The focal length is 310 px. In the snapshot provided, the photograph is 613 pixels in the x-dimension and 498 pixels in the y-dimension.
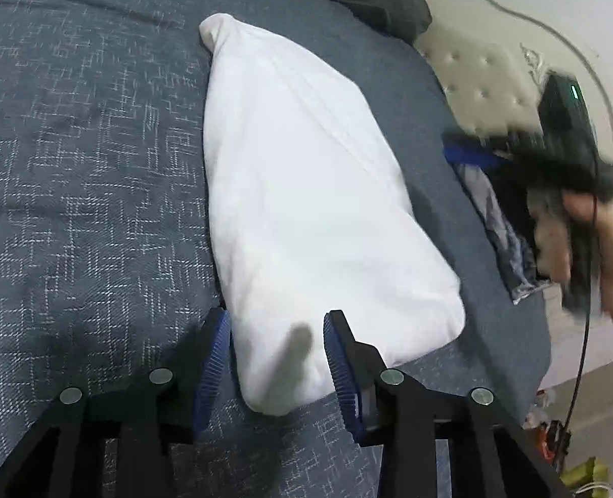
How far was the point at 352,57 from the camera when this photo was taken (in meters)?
0.553

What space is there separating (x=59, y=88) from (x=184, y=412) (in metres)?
0.203

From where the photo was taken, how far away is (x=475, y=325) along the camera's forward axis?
1.301 feet

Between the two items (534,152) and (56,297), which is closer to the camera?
(56,297)

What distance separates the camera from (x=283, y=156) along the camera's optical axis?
0.664ft

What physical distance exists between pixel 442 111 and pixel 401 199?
78.3cm

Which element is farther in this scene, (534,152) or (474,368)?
(474,368)

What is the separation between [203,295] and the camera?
0.565 ft

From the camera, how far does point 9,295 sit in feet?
0.323

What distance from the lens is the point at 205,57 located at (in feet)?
0.786

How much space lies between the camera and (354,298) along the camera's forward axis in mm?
189

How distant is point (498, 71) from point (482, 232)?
67.2cm

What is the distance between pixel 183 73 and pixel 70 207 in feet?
0.495

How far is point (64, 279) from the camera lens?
4.85 inches

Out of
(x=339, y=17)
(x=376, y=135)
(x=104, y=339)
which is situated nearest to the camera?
(x=104, y=339)

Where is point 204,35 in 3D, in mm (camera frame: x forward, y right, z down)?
(236, -91, -200)

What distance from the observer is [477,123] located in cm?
90.3

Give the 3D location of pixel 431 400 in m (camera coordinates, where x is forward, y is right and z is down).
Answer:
(0.071, 0.033, 0.039)

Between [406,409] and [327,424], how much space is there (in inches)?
5.53

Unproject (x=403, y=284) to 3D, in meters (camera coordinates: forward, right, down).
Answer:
(0.226, 0.072, 0.026)

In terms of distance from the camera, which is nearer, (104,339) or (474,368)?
(104,339)

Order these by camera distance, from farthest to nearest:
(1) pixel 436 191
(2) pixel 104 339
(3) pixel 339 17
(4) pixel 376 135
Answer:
(3) pixel 339 17 > (1) pixel 436 191 > (4) pixel 376 135 > (2) pixel 104 339

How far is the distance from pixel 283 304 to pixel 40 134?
171mm
